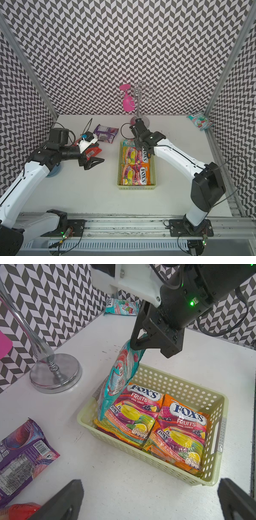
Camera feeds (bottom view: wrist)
the teal bag at pixel 119,375 lateral offset from jaws - 3.9cm to the left
gripper-frame up/down to the teal bag at pixel 119,375 - 1.5cm up
